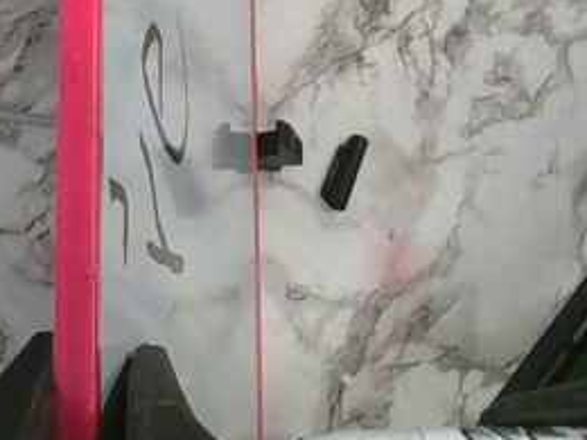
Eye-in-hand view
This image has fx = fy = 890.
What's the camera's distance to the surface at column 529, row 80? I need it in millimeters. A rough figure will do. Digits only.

565

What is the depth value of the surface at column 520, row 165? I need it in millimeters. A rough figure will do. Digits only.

548

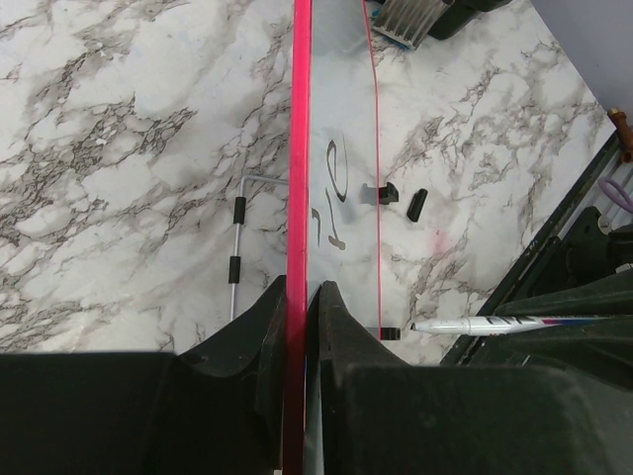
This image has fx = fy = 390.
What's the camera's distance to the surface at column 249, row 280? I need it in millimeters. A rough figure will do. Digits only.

374

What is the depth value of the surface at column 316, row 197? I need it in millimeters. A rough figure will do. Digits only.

138

